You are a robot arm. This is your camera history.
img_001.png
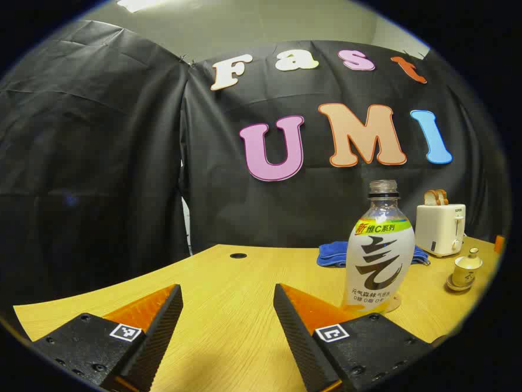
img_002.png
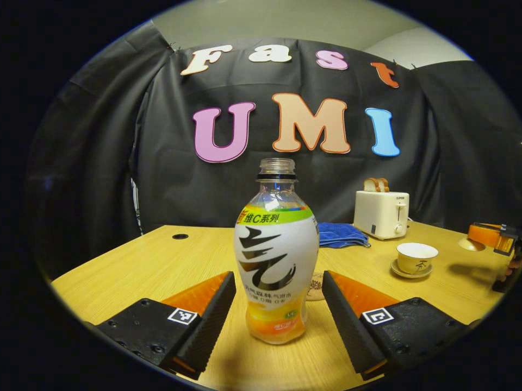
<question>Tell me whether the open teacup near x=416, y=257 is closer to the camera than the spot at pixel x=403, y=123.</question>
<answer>Yes.</answer>
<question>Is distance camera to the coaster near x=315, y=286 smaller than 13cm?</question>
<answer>No.</answer>
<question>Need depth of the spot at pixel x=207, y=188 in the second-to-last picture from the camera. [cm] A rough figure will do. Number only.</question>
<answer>83</answer>
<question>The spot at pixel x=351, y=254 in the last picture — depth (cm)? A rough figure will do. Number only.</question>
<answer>38</answer>
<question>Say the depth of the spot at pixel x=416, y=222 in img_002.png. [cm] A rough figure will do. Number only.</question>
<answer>61</answer>
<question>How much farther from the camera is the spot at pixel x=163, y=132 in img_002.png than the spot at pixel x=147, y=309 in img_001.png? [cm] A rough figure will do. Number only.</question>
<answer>63</answer>
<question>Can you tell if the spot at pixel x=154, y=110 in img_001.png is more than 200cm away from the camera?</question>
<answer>No.</answer>
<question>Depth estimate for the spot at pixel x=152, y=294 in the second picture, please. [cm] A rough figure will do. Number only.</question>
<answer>20</answer>
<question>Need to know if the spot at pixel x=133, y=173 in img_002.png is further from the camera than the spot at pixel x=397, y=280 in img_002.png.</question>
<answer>Yes.</answer>
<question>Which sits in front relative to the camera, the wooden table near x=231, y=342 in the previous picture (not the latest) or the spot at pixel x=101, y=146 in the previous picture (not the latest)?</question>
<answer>wooden table near x=231, y=342 in the previous picture (not the latest)</answer>
